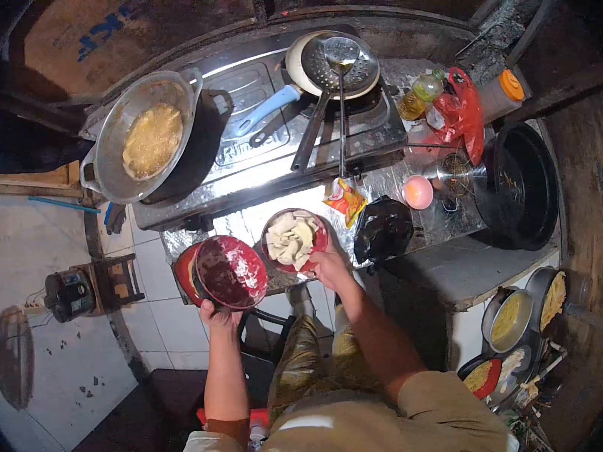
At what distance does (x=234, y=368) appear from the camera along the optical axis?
1.158 feet

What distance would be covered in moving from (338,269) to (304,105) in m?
0.372

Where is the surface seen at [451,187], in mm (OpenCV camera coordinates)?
(416, -110, 542)

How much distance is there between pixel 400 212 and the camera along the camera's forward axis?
0.563 metres

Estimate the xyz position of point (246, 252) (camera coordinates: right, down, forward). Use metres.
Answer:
(-0.109, 0.052, 0.451)

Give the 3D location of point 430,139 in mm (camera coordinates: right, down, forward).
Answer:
(426, -289, 640)

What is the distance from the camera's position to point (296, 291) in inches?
45.79

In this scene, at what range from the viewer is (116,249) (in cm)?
127.1

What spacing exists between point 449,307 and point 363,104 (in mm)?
557

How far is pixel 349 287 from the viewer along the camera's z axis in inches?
17.96

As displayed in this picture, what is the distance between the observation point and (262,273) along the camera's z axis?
1.421ft

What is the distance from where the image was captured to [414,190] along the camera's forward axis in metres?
0.631

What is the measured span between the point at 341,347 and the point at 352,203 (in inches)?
17.23

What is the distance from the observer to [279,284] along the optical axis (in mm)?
663

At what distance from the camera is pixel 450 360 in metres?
0.475

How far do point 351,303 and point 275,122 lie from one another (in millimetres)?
422
